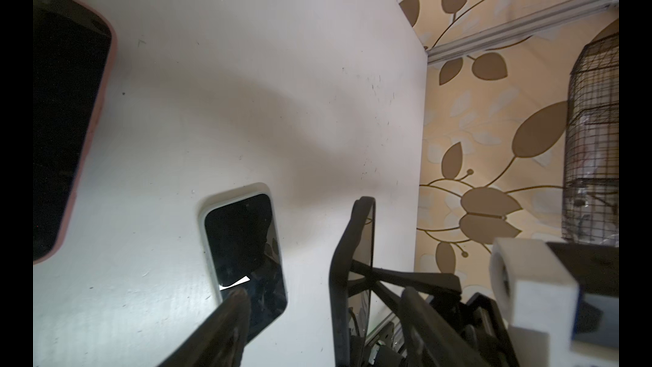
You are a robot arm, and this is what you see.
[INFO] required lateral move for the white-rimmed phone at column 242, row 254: Left.
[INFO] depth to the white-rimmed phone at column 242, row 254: 211 mm.
